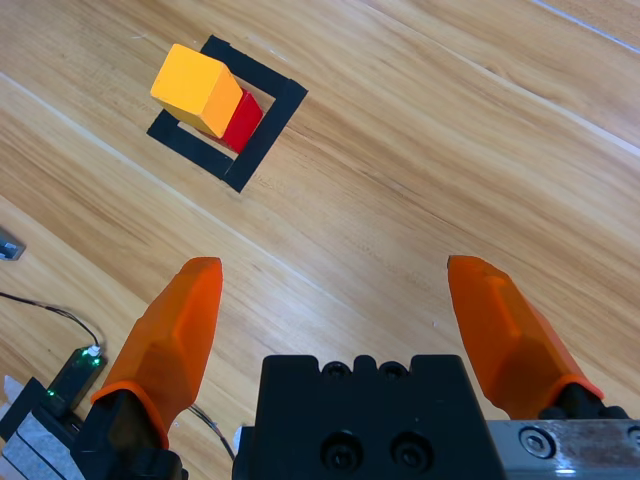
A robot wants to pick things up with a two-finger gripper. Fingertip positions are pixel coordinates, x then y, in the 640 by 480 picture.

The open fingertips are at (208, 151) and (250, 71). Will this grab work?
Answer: Yes

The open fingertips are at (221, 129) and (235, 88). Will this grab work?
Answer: No

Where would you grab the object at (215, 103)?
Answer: [[178, 153], [224, 46]]

